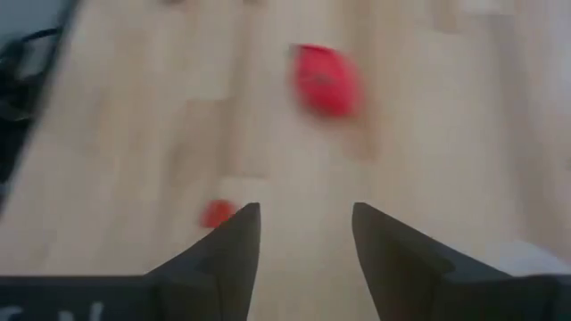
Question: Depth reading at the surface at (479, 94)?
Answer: 259 millimetres

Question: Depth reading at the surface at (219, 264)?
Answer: 61 millimetres

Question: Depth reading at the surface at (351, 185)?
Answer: 240 millimetres

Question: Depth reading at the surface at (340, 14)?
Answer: 303 millimetres

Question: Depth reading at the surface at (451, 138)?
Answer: 247 millimetres

